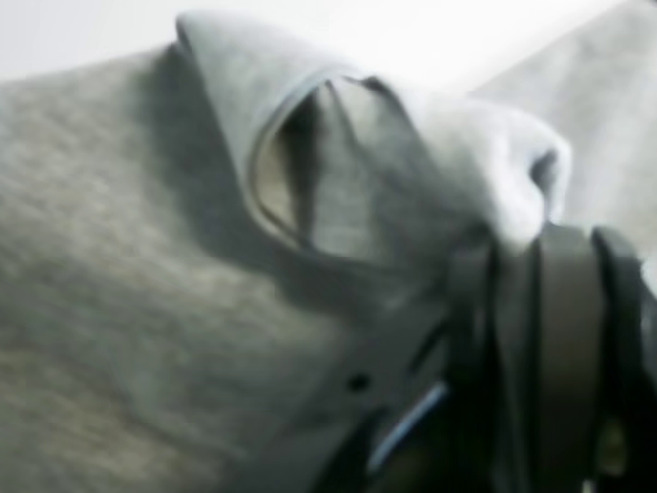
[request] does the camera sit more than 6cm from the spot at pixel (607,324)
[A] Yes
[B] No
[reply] A
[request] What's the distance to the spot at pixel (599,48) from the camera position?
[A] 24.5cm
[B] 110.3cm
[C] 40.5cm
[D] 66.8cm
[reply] A
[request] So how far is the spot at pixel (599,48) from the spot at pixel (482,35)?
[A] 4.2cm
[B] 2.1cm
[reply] A
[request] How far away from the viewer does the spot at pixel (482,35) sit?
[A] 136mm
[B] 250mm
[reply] B
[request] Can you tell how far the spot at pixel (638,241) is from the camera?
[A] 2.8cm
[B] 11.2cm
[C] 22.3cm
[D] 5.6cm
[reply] C
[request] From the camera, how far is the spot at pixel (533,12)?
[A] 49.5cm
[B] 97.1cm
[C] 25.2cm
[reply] C
